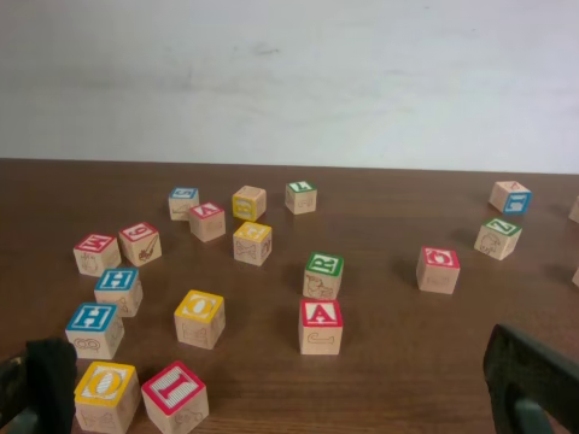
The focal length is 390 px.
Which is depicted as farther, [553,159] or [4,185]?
[553,159]

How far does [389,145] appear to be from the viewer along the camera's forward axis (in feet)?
2.006

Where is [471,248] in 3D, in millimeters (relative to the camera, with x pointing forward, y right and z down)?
(441, 199, 35)

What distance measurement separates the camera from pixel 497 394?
0.295 ft

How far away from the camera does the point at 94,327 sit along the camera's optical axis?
277 mm

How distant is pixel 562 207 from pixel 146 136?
1.977 feet

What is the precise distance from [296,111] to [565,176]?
0.426 metres

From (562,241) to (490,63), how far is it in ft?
0.844

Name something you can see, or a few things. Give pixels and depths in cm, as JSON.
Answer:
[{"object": "block", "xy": [320, 327], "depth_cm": 29.1}]

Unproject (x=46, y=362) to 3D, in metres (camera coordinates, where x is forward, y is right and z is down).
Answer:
(0.079, -0.051, 0.030)

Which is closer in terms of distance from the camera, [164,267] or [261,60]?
[164,267]

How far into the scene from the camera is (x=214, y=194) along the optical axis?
1.744 feet

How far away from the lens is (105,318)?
28.5 centimetres

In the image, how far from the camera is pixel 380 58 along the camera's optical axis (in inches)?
21.50

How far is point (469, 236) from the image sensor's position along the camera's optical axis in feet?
1.520

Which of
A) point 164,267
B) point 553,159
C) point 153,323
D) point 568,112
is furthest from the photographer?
point 553,159

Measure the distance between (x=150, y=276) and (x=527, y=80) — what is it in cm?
56.0

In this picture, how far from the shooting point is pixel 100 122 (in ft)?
1.956
